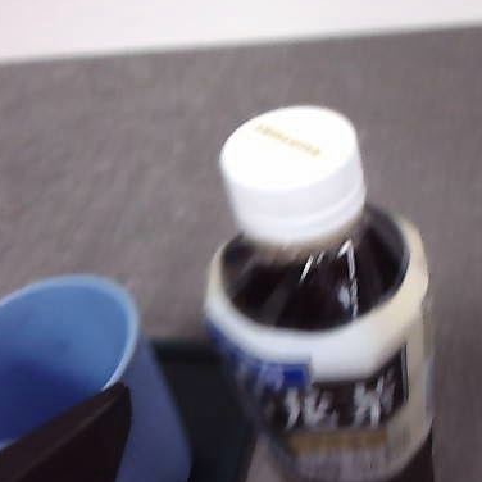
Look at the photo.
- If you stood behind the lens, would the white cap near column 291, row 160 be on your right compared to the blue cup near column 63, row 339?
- Yes.
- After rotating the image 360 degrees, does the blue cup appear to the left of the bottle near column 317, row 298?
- Yes.
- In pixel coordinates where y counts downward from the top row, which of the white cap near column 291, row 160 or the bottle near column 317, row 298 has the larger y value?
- The bottle.
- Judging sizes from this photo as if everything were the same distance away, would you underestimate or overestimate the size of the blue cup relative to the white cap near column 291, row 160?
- Underestimate.
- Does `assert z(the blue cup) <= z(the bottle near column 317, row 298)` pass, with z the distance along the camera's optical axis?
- No.
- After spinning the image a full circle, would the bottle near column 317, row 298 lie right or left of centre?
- Right.
